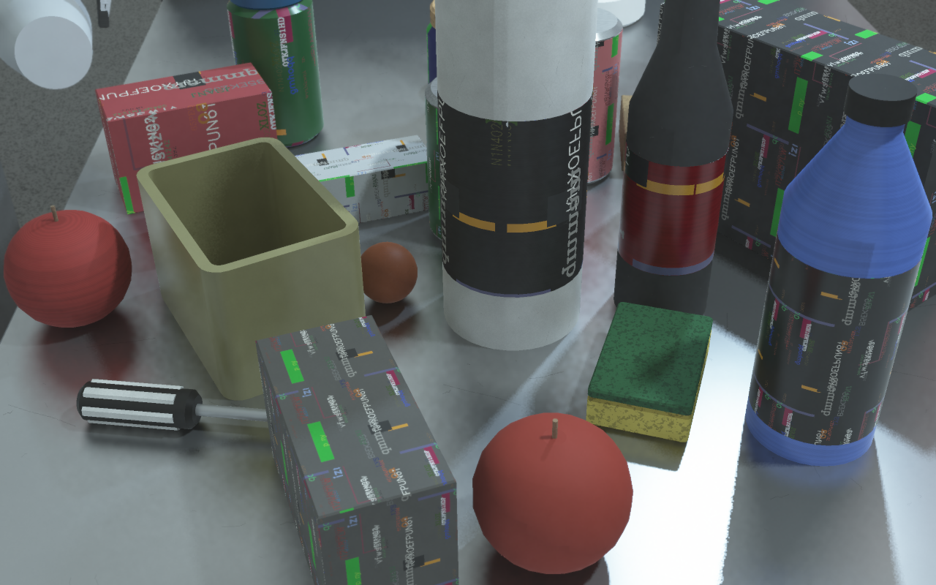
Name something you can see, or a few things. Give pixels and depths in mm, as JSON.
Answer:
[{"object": "cup", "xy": [46, 40], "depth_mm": 839}, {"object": "bottle", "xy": [841, 283], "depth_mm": 524}]

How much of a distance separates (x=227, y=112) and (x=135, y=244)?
11.7 centimetres

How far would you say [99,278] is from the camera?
0.667 metres

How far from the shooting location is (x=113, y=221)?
2.646 feet

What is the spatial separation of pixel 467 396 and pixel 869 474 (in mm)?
224

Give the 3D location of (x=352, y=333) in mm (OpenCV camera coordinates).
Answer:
(-59, 21, 557)

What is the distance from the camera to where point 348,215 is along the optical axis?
0.636m

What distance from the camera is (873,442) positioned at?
1.984 feet

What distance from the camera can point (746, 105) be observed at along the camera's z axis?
72.1cm

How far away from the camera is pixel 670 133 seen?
0.617m

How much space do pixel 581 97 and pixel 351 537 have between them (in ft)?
0.893

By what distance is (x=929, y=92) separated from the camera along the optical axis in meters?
0.627

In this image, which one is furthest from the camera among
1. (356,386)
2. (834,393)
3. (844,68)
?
(844,68)

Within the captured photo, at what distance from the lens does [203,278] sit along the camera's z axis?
23.38 inches

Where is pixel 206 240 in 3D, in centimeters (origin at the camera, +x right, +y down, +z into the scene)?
(-17.4, -3.4, 72.9)

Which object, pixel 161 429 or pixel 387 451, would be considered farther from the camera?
pixel 161 429

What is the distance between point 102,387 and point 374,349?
0.173 m

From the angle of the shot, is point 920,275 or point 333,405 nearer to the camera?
point 333,405
